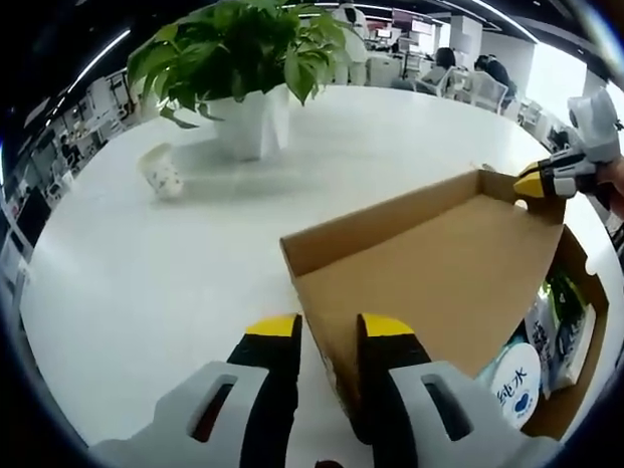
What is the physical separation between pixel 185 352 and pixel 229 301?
0.250 feet

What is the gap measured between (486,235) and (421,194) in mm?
88

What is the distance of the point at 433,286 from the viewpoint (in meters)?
0.146

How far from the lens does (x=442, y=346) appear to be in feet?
0.343

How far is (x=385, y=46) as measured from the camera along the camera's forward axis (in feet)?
10.274

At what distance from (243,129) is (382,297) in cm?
30.9

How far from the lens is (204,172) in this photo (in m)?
0.348

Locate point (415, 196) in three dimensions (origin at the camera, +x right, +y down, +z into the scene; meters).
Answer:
(0.108, -0.039, 0.203)

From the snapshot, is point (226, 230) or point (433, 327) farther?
point (226, 230)

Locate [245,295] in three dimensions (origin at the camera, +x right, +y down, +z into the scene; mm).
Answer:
(-67, 62, 202)

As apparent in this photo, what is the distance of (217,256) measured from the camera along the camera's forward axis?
233 mm

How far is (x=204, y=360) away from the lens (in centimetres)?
15.9

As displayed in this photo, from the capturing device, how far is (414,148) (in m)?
0.361

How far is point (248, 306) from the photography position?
0.638 feet

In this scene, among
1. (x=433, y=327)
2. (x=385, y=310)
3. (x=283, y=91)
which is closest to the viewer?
(x=433, y=327)

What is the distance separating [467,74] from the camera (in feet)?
5.522

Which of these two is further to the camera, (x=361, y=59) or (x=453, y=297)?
(x=361, y=59)

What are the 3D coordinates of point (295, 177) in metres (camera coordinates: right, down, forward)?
(-0.025, -0.085, 0.314)

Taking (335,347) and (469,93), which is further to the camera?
(469,93)

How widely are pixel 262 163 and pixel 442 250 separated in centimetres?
30.3

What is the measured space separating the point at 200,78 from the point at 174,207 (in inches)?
7.94

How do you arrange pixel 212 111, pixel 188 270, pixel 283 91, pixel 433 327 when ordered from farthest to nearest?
pixel 283 91
pixel 212 111
pixel 188 270
pixel 433 327

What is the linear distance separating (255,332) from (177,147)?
0.556 metres
